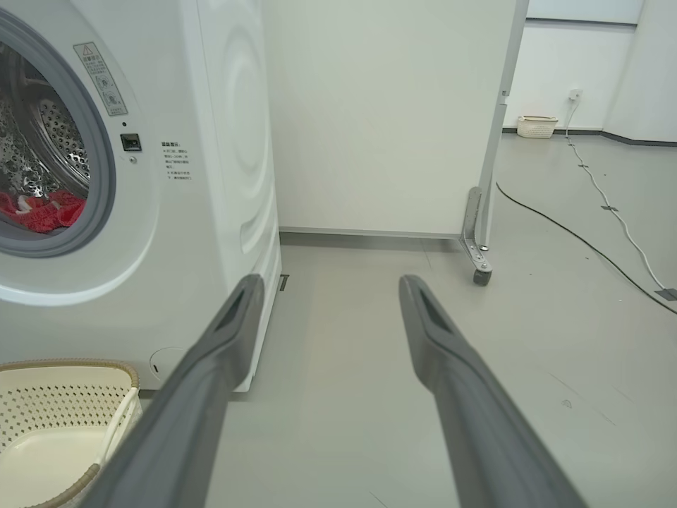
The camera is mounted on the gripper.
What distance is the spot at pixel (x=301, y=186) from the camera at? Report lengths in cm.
105.6 cm.
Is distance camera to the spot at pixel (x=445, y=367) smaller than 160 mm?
Yes.
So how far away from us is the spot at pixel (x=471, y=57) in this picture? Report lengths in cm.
89.6 cm.
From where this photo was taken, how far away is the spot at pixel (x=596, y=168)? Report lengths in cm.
219.4 cm.
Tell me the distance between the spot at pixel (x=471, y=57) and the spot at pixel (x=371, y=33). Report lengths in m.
0.251 m.
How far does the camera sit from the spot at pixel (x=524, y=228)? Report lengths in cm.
138.5 cm.
